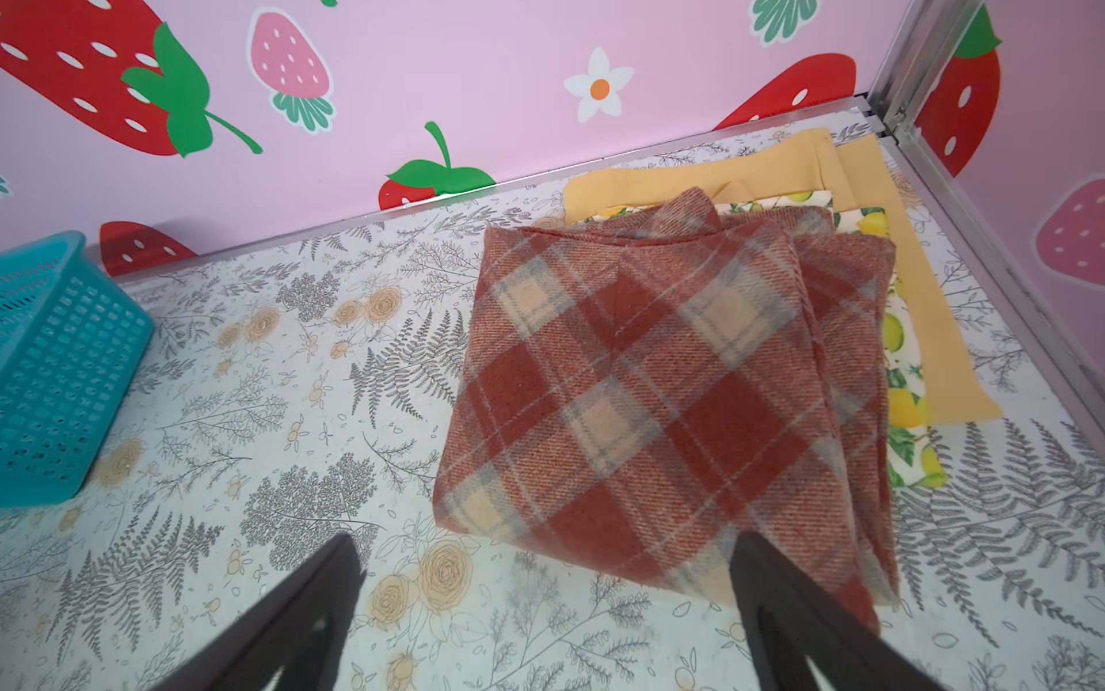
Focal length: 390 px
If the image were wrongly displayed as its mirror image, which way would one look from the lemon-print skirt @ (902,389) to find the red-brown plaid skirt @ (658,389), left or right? right
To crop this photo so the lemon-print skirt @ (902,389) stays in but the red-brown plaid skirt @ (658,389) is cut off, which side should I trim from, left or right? left
